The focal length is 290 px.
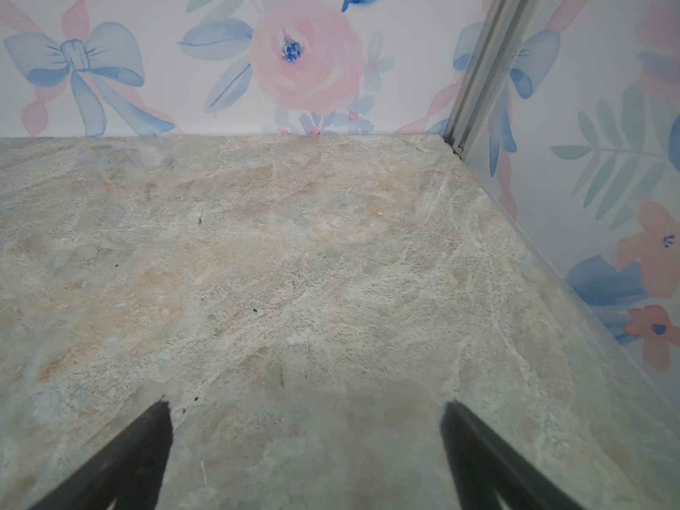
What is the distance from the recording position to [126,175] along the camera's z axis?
0.293 m

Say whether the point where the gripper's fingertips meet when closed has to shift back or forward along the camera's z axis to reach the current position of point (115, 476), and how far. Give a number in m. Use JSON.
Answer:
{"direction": "back", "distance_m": 0.032}

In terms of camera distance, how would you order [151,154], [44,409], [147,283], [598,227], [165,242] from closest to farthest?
[44,409] < [147,283] < [165,242] < [598,227] < [151,154]

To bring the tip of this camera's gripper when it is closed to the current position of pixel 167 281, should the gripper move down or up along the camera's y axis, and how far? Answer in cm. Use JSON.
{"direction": "up", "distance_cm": 3.1}

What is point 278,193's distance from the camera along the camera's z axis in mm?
300

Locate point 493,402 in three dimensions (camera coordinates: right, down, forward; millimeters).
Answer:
(94, 86, 189)

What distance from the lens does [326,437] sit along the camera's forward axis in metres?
0.163

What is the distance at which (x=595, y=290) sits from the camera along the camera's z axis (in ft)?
0.993

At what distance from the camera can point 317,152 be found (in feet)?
1.188

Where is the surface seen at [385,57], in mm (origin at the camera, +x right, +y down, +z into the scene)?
(55, -233, 367)

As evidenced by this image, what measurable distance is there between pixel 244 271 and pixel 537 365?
22.1 centimetres

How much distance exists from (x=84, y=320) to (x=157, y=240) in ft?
0.261

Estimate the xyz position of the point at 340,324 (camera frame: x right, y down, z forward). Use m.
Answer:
(-0.001, 0.048, 0.210)

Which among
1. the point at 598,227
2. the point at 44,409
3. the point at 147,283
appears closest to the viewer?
the point at 44,409

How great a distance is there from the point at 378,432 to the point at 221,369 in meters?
0.103

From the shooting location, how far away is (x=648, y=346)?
26.7 cm

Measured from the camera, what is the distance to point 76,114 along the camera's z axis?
323 mm

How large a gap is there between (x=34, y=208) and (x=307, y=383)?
1.006ft

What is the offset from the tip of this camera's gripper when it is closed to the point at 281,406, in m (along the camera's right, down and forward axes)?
(-0.025, 0.035, 0.076)

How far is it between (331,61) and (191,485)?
405mm

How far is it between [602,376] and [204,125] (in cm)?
45.9

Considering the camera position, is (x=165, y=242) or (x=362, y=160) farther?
(x=362, y=160)

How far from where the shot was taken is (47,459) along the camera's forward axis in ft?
0.448

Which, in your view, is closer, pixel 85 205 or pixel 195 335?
pixel 195 335

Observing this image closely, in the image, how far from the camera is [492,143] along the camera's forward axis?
1.340 ft

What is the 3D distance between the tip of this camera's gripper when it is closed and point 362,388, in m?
0.097

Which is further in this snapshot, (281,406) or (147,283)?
(147,283)
